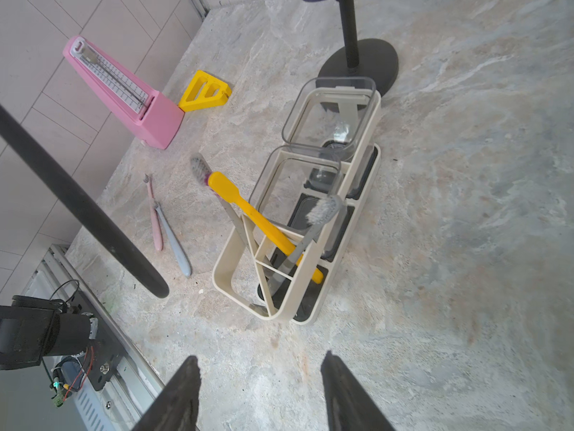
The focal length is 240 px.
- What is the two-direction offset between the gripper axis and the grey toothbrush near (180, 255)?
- left: 0.141m, then down: 0.133m
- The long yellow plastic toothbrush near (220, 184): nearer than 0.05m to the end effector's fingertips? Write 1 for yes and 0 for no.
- 0
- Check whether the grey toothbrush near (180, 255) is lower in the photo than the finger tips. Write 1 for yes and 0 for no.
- 0
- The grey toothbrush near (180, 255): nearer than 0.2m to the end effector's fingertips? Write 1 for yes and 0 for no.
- 0
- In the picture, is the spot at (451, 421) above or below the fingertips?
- below
